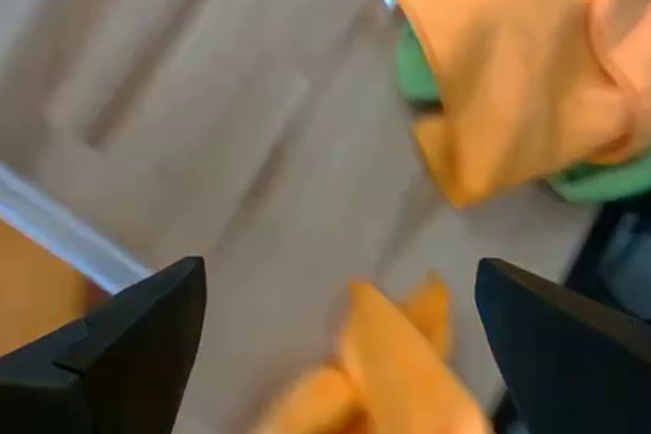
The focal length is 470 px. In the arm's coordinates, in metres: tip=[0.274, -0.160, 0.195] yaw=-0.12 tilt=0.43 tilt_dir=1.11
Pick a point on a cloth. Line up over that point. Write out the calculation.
Cloth: pixel (380, 405)
Going straight down, the gripper lands at: (273, 244)
Gap right in the image ≈ 0.061 m
Gap up in the image ≈ -0.094 m
Image right, in the arm's axes = (cos(yaw), sin(yaw)) = (cos(-0.12), sin(-0.12)) = (0.993, -0.120)
Image up, in the arm's axes = (-sin(yaw), cos(yaw)) = (0.120, 0.993)
Move = gap right × image right + gap up × image up = 0.061 × (0.993, -0.120) + (-0.094) × (0.120, 0.993) = (0.049, -0.101) m
Goal = tip + move = (0.274, -0.160) + (0.049, -0.101) = (0.323, -0.261) m
Distance to move = √(0.049² + (-0.101)²) = 0.112 m
Lined up before moving (within 0.02 m)? 0.112 ≥ 0.02, so no
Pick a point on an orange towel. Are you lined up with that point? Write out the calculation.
Orange towel: pixel (552, 15)
Going straight down, the gripper lands at: (273, 244)
Gap right in the image ≈ 0.158 m
Gap up in the image ≈ 0.136 m
Image right, in the arm's axes = (cos(yaw), sin(yaw)) = (cos(-0.12), sin(-0.12)) = (0.993, -0.120)
Image up, in the arm's axes = (-sin(yaw), cos(yaw)) = (0.120, 0.993)
Move = gap right × image right + gap up × image up = 0.158 × (0.993, -0.120) + 0.136 × (0.120, 0.993) = (0.173, 0.116) m
Goal = tip + move = (0.274, -0.160) + (0.173, 0.116) = (0.447, -0.044) m
Distance to move = √(0.173² + 0.116²) = 0.208 m
Lined up (within 0.02 m)? 0.208 ≥ 0.02, so no
